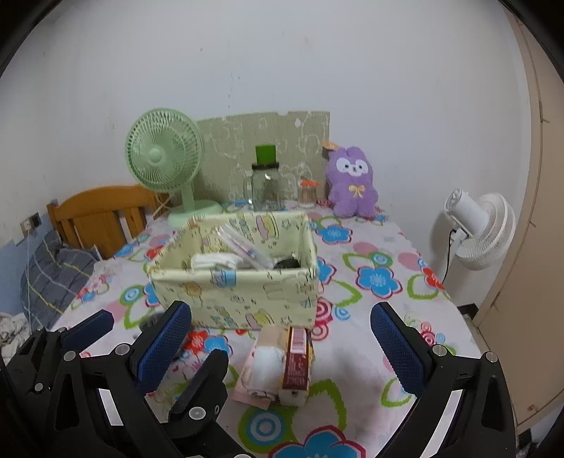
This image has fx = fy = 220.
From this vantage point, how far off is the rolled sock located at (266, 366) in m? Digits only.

0.188

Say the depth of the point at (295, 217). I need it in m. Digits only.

0.335

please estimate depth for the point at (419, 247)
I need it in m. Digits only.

0.743

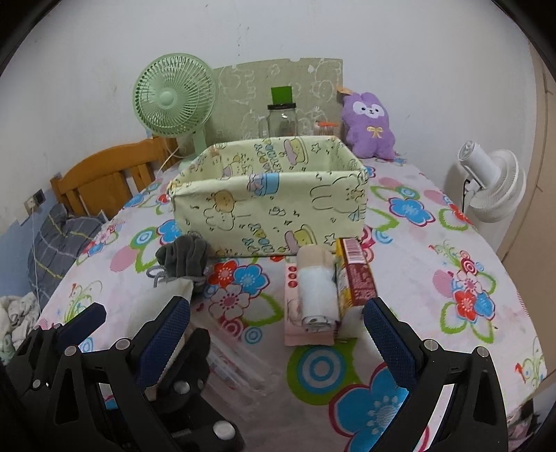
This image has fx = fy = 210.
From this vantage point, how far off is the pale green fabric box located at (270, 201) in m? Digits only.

0.192

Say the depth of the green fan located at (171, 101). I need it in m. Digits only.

0.353

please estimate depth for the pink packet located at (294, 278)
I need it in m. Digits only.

0.202

